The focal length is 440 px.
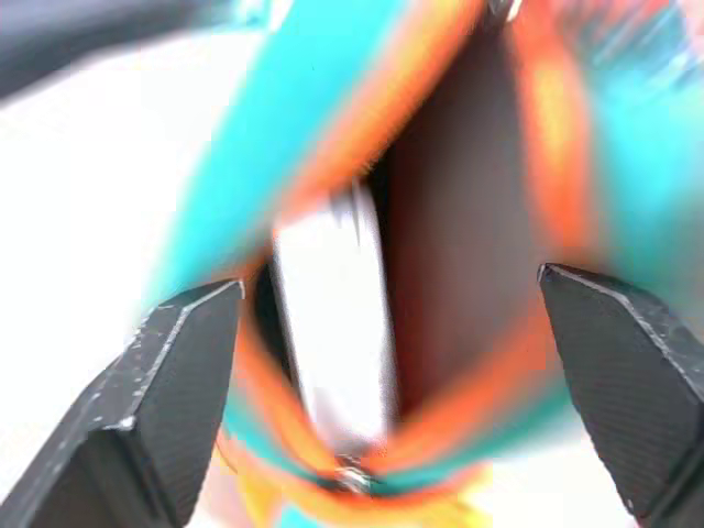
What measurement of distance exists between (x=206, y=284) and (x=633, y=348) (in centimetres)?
8.5

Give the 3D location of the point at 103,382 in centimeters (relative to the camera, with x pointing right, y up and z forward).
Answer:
(-3.7, -1.8, 6.5)

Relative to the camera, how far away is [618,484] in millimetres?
84

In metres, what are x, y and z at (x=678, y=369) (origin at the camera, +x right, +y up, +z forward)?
(0.048, -0.015, 0.063)

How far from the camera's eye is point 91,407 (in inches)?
2.40

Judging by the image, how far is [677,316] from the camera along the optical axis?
2.99 inches

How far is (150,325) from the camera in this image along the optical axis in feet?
0.239

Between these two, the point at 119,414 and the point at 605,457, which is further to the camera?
the point at 605,457

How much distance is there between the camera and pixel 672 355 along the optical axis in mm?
65

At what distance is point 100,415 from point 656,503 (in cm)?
8.7

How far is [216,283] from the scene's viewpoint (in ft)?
0.326

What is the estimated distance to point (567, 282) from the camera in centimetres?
9.1

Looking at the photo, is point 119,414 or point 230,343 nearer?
point 119,414

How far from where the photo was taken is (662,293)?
0.083 m

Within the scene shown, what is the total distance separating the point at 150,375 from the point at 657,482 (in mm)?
82
